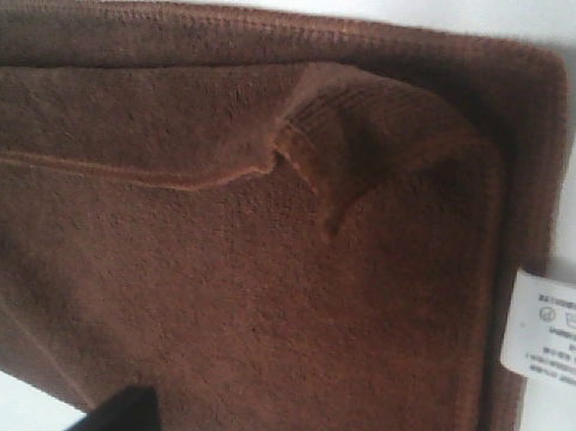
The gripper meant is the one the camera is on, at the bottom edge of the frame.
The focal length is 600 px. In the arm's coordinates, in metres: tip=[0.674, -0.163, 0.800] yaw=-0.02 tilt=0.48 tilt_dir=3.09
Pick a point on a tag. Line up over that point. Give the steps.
Tag: at (571, 348)
Spot straight below the gripper: (450, 321)
Offset right in the image ≈ 0.032 m
Offset up in the image ≈ 0.001 m
Image right, in the arm's axes = (cos(yaw), sin(yaw)) = (cos(-0.02), sin(-0.02)) = (1.000, -0.020)
Image up, in the arm's axes = (-sin(yaw), cos(yaw)) = (0.020, 1.000)
Move = offset right × image right + offset up × image up = 0.032 × (1.000, -0.020) + 0.001 × (0.020, 1.000) = (0.032, 0.000) m
Target = tip + move = (0.674, -0.163) + (0.032, 0.000) = (0.706, -0.163) m
Length of the move = √(0.032² + 0.000²) = 0.032 m
Lined up to begin with (within 0.02 m)? 0.032 ≥ 0.02, so no
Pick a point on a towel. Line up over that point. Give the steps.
Towel: at (269, 219)
Spot straight below the gripper: (450, 321)
Offset right in the image ≈ -0.061 m
Offset up in the image ≈ 0.020 m
Image right, in the arm's axes = (cos(yaw), sin(yaw)) = (cos(-0.02), sin(-0.02)) = (1.000, -0.020)
Image up, in the arm's axes = (-sin(yaw), cos(yaw)) = (0.020, 1.000)
Move = offset right × image right + offset up × image up = -0.061 × (1.000, -0.020) + 0.020 × (0.020, 1.000) = (-0.061, 0.021) m
Target = tip + move = (0.674, -0.163) + (-0.061, 0.021) = (0.613, -0.142) m
Length of the move = √((-0.061)² + 0.021²) = 0.065 m
Lined up to begin with (within 0.02 m)? 0.065 ≥ 0.02, so no
